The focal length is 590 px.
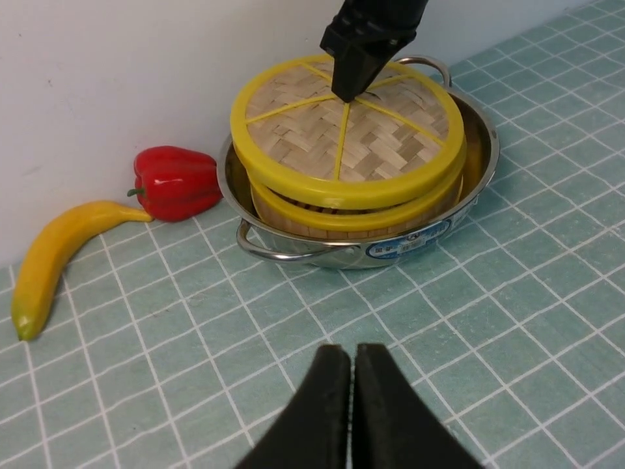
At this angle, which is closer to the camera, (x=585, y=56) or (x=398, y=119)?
(x=398, y=119)

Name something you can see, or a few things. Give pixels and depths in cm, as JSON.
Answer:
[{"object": "pot", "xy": [482, 147], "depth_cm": 57.7}, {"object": "lid", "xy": [348, 143], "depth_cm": 52.4}, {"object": "steamer", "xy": [308, 224], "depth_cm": 51.2}, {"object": "blue tablecloth", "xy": [569, 292], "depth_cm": 50.9}]

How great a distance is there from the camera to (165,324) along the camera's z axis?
54.0 cm

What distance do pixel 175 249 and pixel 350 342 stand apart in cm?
21.9

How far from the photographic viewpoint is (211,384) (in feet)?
1.59

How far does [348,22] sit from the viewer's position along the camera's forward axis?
1.523ft

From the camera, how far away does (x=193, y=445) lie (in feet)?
1.47

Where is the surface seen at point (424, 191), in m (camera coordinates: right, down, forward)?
(0.098, -0.037, 0.512)

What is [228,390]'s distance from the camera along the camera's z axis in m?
0.48

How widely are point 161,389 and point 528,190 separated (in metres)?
0.41

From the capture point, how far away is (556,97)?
733 mm

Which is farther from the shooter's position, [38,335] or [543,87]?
[543,87]

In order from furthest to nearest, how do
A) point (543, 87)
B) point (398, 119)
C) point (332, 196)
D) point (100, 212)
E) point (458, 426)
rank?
point (543, 87)
point (100, 212)
point (398, 119)
point (332, 196)
point (458, 426)

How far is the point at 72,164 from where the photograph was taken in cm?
60.8

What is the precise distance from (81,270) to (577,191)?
20.29 inches

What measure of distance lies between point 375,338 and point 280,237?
118mm

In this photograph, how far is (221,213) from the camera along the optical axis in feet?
2.10

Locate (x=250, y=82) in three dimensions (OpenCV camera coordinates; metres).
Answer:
(-0.059, -0.147, 0.575)
